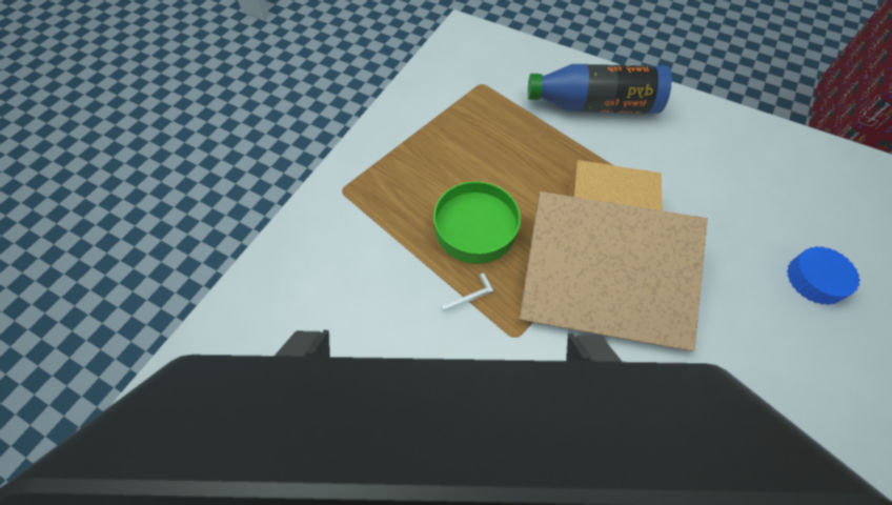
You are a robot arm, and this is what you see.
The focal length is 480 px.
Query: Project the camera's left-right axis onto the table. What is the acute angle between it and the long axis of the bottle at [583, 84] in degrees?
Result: 2 deg
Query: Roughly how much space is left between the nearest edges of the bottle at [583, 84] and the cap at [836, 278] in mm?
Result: 212 mm
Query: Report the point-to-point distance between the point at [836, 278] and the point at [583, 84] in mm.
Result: 317 mm
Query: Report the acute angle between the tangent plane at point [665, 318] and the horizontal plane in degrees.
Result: 20 deg
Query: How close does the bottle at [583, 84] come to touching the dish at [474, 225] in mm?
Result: 138 mm
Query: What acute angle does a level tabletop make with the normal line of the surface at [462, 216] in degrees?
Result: 90 deg
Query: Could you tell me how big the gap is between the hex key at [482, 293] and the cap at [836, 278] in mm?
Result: 293 mm
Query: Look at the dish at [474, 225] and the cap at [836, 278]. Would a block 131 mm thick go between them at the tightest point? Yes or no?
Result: yes
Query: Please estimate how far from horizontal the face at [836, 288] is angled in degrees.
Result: 0 deg
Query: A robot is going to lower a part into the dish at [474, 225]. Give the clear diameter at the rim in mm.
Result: 85 mm
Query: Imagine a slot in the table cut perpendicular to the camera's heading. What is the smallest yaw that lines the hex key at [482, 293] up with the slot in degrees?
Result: 24 deg
